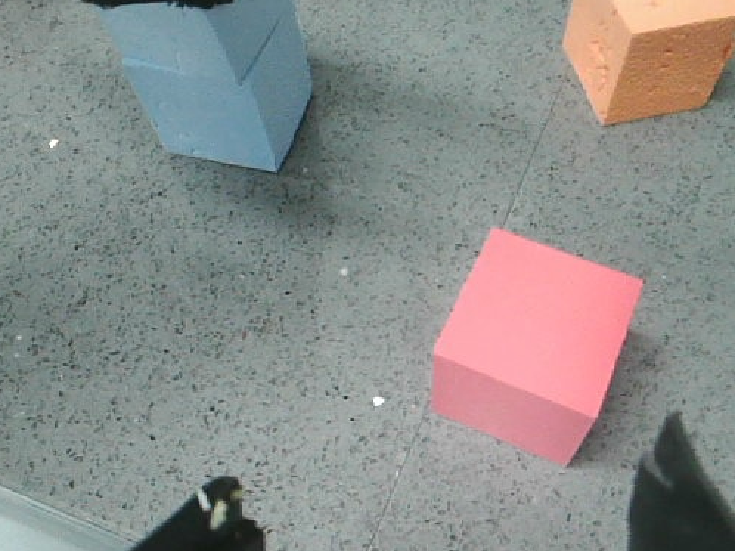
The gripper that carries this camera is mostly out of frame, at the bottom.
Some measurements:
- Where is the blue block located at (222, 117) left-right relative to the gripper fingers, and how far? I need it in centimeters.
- 10.0 cm to the left
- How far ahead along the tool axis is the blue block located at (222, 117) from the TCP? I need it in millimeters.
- 255 mm
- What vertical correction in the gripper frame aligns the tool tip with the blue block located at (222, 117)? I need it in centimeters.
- 4.2 cm up
